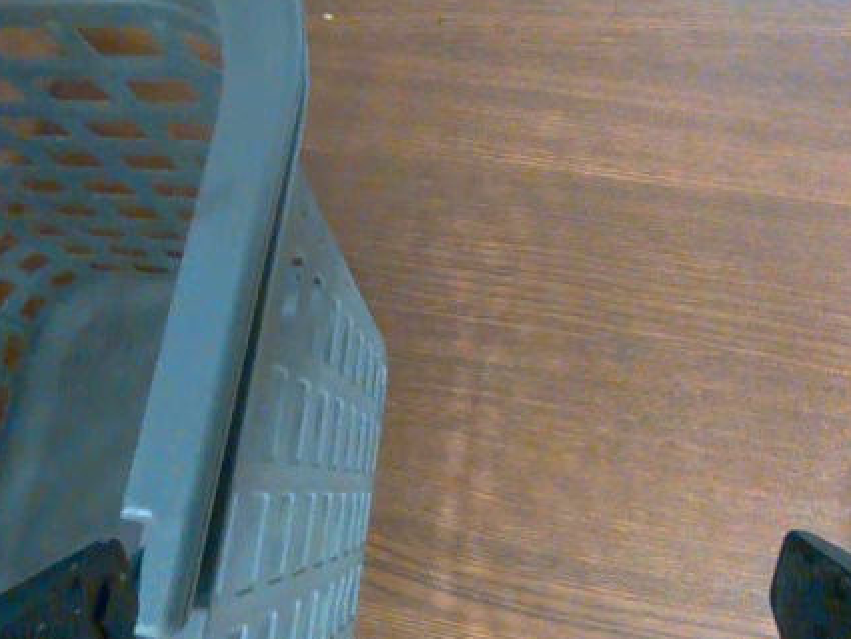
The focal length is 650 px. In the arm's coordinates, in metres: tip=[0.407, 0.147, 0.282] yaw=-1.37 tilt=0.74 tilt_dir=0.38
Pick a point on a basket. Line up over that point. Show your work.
Basket: pixel (17, 281)
Spot straight below the gripper: (539, 536)
Error right in the picture ≈ -0.293 m
Error up in the picture ≈ 0.137 m
Picture right, in the arm's axes = (cos(yaw), sin(yaw)) = (cos(-1.37), sin(-1.37)) = (0.199, -0.980)
Picture up, in the arm's axes = (-sin(yaw), cos(yaw)) = (0.980, 0.199)
Move = error right × picture right + error up × picture up = -0.293 × (0.199, -0.980) + 0.137 × (0.980, 0.199) = (0.076, 0.314) m
Goal = tip + move = (0.407, 0.147) + (0.076, 0.314) = (0.483, 0.461) m
Distance to move = √(0.076² + 0.314²) = 0.323 m
Lined up already (within 0.02 m)? 0.323 ≥ 0.02, so no
